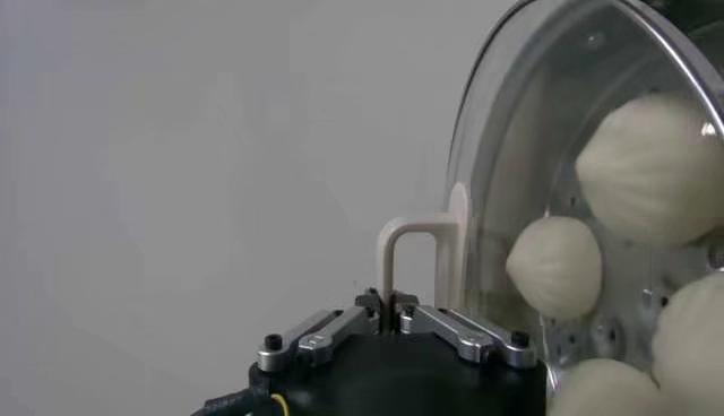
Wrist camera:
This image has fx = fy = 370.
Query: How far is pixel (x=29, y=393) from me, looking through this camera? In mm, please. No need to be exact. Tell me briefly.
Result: Approximately 525mm.
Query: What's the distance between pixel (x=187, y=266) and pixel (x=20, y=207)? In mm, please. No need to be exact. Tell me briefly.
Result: ~241mm
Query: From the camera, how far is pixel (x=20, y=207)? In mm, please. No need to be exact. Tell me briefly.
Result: Approximately 505mm.
